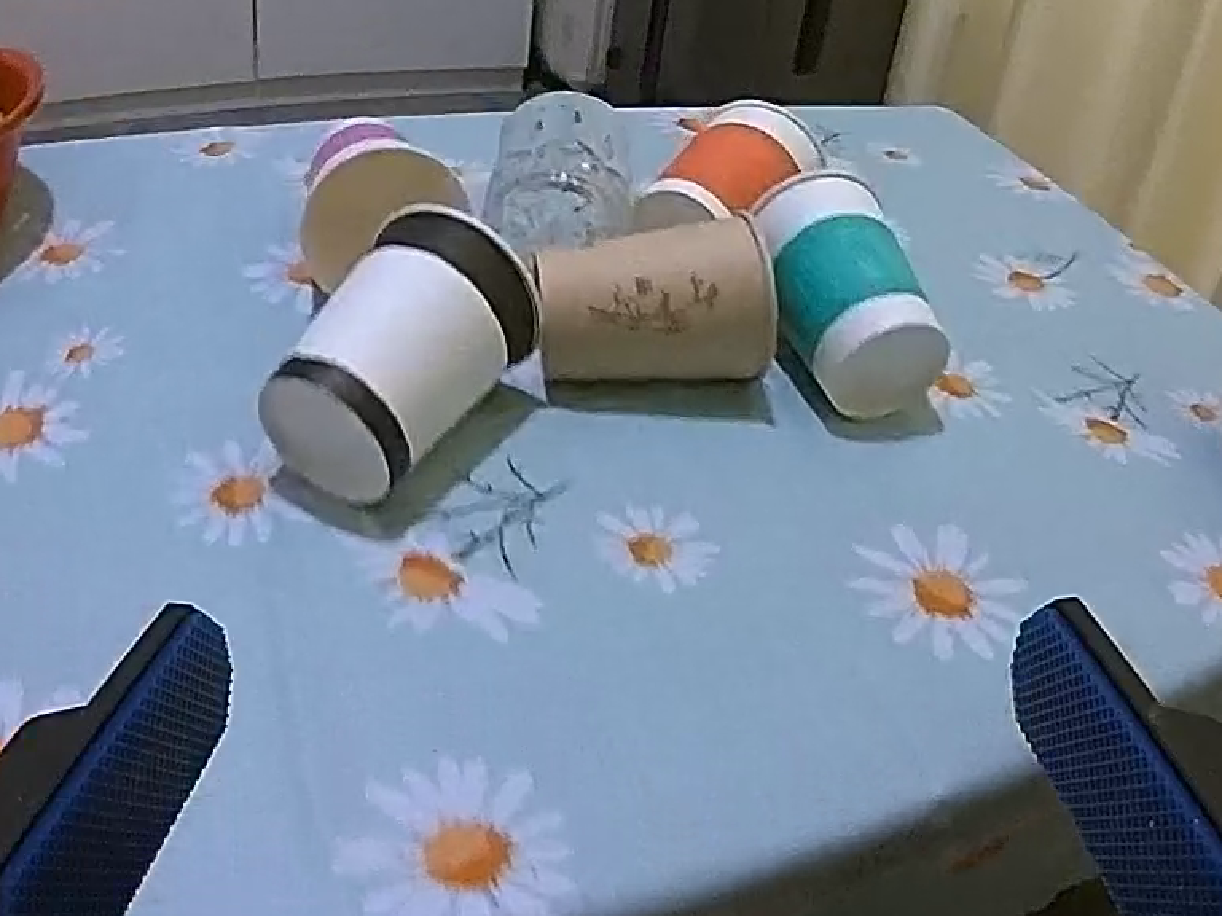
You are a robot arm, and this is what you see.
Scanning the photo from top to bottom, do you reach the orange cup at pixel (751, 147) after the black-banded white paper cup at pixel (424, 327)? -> No
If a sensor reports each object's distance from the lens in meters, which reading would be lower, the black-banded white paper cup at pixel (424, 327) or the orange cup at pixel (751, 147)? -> The black-banded white paper cup
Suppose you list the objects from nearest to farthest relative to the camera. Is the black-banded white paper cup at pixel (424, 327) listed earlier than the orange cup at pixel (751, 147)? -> Yes
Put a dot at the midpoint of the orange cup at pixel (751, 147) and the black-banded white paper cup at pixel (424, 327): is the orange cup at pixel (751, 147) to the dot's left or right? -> Right
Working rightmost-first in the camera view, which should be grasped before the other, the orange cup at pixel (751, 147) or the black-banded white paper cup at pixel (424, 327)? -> The orange cup
